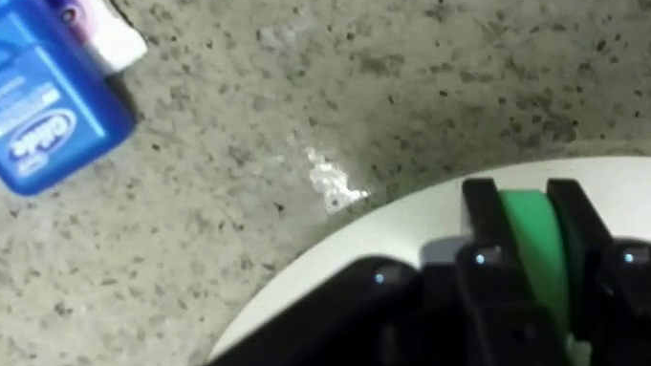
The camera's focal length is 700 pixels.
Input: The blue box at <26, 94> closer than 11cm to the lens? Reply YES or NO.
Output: NO
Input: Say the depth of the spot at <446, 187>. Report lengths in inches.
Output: 8.4in
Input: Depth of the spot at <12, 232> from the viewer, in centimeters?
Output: 23.6cm
